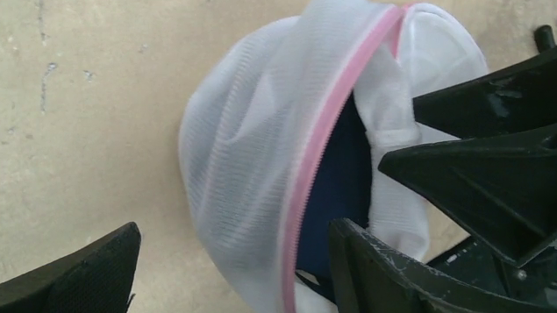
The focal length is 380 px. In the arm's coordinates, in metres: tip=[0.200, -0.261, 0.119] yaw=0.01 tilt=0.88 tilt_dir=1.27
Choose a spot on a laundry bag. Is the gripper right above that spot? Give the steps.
Laundry bag: at (298, 116)
Going straight down, the gripper lands at: (229, 222)
Error right in the image ≈ 0.023 m
Error up in the image ≈ 0.044 m
Image right, in the arm's axes = (cos(yaw), sin(yaw)) = (cos(0.01), sin(0.01)) = (1.000, 0.010)
Image up, in the arm's axes = (-sin(yaw), cos(yaw)) = (-0.010, 1.000)
Move = error right × image right + error up × image up = 0.023 × (1.000, 0.010) + 0.044 × (-0.010, 1.000) = (0.023, 0.044) m
Goal = tip + move = (0.200, -0.261) + (0.023, 0.044) = (0.223, -0.217) m
Distance to move = √(0.023² + 0.044²) = 0.050 m
Lined up (within 0.02 m)? 0.050 ≥ 0.02, so no
